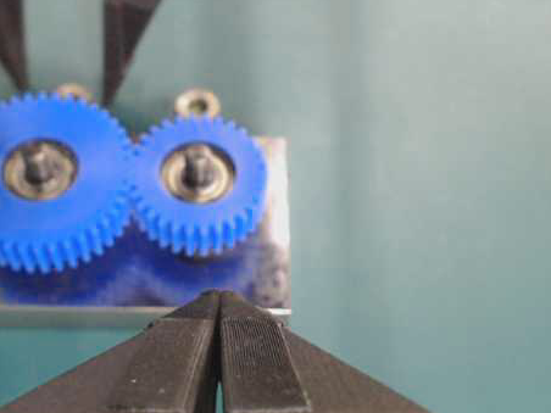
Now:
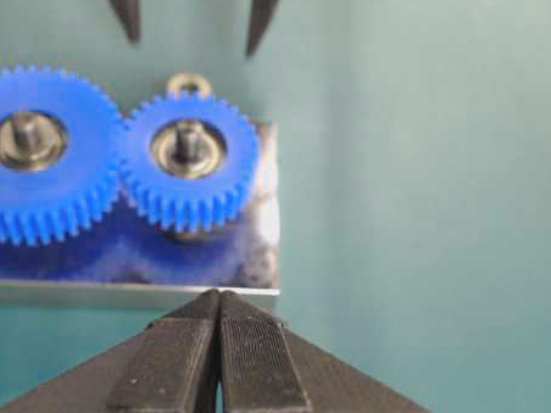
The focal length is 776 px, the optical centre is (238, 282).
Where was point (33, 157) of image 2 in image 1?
[43, 187]
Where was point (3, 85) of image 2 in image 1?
[12, 114]
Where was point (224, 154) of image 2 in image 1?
[233, 176]
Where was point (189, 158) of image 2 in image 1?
[199, 182]
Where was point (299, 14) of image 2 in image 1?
[304, 28]
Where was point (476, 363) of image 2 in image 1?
[490, 376]
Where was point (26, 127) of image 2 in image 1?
[36, 156]
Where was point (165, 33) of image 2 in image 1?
[171, 52]
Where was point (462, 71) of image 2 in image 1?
[470, 80]
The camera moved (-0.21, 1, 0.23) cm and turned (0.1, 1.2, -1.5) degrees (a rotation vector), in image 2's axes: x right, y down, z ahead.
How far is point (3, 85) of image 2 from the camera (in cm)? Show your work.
In image 1: (12, 114)
Lens distortion: small
Corrected for the turn = (12, 114) rotated by (-0.1, -1.2, 1.5) degrees = (-1, 108)
Parallax in y = 108 − 85 = 23 px
Pixels from centre = 108 − 282 = -174 px
Depth = (focal length × move down − pixels from centre × move ahead) / parallax = (776 × 1 − (-174) × 0.23) / 23 = (776 − (-40.02)) / 23 = 816.02 / 23 = 35.5 cm
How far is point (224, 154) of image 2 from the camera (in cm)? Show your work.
In image 1: (233, 176)
Lens distortion: small
Corrected for the turn = (233, 176) rotated by (-0.1, -1.2, 1.5) degrees = (220, 177)
Parallax in y = 177 − 154 = 23 px
Pixels from centre = 177 − 282 = -105 px
Depth = (focal length × move down − pixels from centre × move ahead) / parallax = (776 × 1 − (-105) × 0.23) / 23 = (776 − (-24.15)) / 23 = 800.15 / 23 = 34.8 cm
